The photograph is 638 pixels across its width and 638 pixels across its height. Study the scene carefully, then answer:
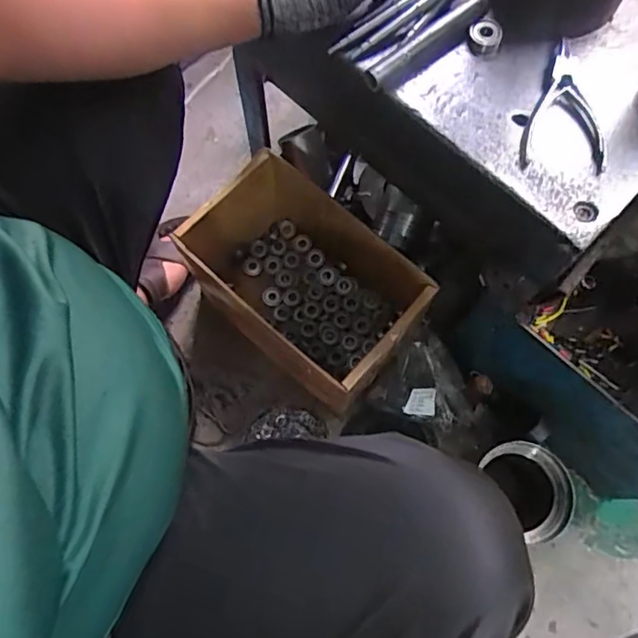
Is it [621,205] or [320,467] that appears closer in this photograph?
[320,467]

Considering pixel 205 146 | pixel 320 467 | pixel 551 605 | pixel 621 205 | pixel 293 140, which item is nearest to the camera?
pixel 320 467

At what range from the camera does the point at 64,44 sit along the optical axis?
44.0cm

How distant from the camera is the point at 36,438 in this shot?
0.312m

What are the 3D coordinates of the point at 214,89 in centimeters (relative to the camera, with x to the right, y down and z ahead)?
(-20.1, -44.3, 109.0)

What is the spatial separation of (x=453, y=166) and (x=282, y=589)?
0.386m

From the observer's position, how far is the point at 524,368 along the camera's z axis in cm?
73.6

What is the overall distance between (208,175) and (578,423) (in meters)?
0.733

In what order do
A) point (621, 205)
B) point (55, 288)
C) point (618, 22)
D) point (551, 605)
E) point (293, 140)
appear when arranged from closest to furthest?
1. point (55, 288)
2. point (621, 205)
3. point (618, 22)
4. point (551, 605)
5. point (293, 140)

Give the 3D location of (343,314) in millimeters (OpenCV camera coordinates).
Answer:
(38, -6, 887)

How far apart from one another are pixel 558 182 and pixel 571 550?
1.945ft

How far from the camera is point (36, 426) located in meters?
0.316

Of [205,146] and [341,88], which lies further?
[205,146]

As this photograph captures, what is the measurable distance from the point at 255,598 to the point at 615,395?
0.467 metres

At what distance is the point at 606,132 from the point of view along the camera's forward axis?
0.516 meters

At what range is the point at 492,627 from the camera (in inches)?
13.58

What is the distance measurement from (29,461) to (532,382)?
62.1cm

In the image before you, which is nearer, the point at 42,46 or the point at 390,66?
the point at 42,46

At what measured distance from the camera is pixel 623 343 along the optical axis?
0.641 metres

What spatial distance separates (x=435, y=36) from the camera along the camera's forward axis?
1.742ft

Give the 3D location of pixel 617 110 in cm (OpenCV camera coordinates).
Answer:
(27.6, -19.2, 52.2)

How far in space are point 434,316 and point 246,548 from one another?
48.7cm

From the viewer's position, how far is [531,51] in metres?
0.536
